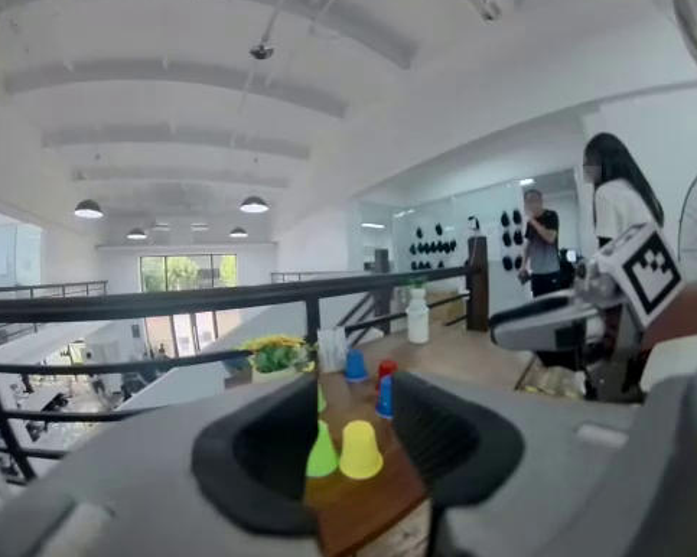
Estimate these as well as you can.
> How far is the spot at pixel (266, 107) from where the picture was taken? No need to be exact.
273 cm
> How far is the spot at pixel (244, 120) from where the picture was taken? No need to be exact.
290 cm
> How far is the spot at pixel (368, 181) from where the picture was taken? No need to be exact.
283 cm
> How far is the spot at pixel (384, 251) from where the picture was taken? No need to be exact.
287 cm
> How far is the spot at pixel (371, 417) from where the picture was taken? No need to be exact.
45 cm
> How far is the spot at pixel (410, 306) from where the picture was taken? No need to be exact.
89 cm
